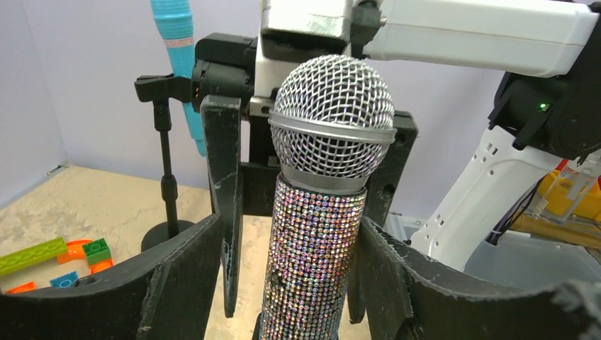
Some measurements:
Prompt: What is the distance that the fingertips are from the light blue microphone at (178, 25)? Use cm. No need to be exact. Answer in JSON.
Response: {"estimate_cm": 33}

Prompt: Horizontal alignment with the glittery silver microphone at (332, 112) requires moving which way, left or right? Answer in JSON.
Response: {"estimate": "right"}

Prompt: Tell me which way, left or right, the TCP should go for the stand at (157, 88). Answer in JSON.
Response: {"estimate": "left"}

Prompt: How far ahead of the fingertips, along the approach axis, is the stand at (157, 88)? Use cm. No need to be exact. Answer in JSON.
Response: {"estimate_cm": 27}

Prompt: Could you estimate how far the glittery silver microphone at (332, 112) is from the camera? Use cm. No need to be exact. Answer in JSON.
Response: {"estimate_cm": 10}

